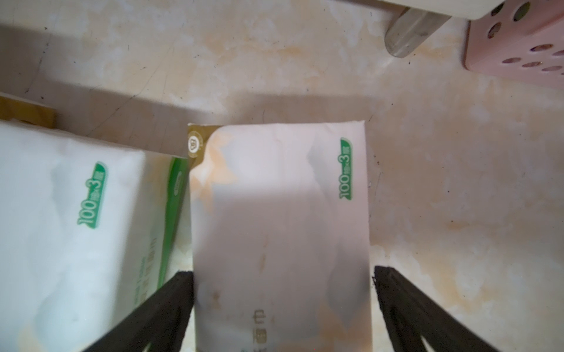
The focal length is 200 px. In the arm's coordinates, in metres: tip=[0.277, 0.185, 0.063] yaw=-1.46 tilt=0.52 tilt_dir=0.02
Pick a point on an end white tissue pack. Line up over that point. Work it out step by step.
End white tissue pack: at (91, 196)
Going straight down, the gripper lands at: (280, 249)
Offset right in the image ~ -0.089 m
Offset up in the image ~ 0.040 m
Image right, in the arm's axes = (cos(yaw), sin(yaw)) = (cos(-1.46), sin(-1.46)) = (0.111, -0.994)
Image up, in the arm's axes = (-sin(yaw), cos(yaw)) = (0.994, 0.111)
Move = offset right * image right + offset up * image up = -0.089 * (0.111, -0.994) + 0.040 * (0.994, 0.111) = (0.030, 0.093) m
Goal = tip + move = (0.277, 0.185) + (0.030, 0.093) = (0.307, 0.278) m
Distance to move = sqrt(0.030**2 + 0.093**2) = 0.098 m
Already lined up (within 0.02 m)? 0.098 >= 0.02, so no
